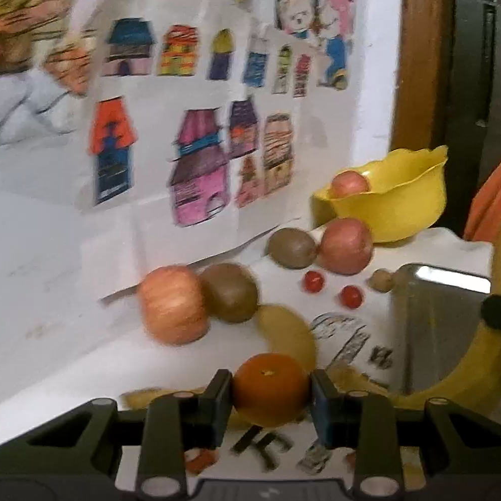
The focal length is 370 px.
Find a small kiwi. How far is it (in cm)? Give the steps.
Location: (229, 285)
Endpoints: (226, 263), (234, 322)
Apparent size = sqrt((234 - 226)^2 + (322 - 263)^2) = 60 px
Actual size: about 5.5 cm
Depth = focal length * actual size / apparent size = 370 * 5.5 / 60 = 33.9 cm
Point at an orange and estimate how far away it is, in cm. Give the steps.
Location: (271, 385)
Endpoints: (271, 353), (271, 427)
Apparent size = 427 - 353 = 74 px
Actual size: about 2.8 cm
Depth = focal length * actual size / apparent size = 370 * 2.8 / 74 = 14.0 cm
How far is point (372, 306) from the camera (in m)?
0.397
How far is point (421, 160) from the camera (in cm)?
56.6
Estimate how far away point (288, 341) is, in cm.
28.9
